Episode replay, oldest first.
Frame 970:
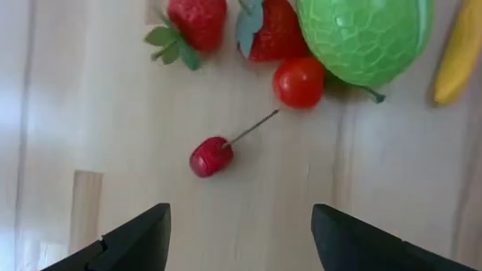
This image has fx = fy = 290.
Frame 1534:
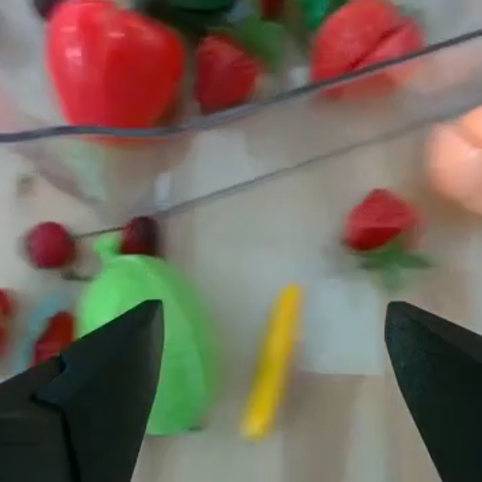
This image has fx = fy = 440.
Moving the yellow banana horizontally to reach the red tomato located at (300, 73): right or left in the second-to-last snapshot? Left.
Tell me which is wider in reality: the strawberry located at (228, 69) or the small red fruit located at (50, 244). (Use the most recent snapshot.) The strawberry.
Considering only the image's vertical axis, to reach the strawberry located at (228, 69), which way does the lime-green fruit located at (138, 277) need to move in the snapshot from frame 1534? Up.
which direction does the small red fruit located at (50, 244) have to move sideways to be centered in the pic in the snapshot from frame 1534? Right.
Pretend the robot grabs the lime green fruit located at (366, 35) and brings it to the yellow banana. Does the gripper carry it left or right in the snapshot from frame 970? Right.
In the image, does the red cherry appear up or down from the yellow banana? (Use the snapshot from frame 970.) Down.
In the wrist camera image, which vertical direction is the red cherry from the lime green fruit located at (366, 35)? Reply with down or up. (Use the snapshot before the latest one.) Down.
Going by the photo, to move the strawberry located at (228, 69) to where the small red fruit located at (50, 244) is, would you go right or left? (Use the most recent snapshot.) Left.
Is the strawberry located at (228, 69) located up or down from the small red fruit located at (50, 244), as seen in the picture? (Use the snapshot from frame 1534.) Up.
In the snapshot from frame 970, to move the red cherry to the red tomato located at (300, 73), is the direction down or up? Up.
